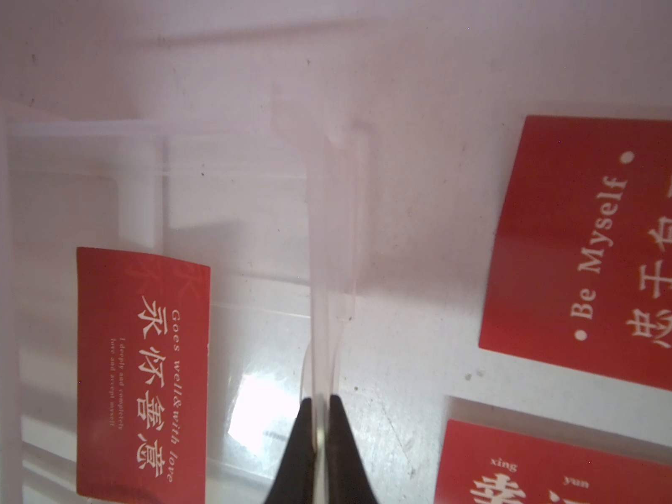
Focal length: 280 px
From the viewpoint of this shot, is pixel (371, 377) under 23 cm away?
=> yes
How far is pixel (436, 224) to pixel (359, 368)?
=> about 7.6 cm
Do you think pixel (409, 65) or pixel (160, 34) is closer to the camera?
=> pixel (409, 65)
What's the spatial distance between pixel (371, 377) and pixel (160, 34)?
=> about 20.8 cm
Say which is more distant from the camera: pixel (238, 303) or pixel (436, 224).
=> pixel (238, 303)
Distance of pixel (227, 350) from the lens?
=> about 16.0 cm
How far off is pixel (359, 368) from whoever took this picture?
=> about 14.4 cm
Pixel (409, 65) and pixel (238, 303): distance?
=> about 13.9 cm
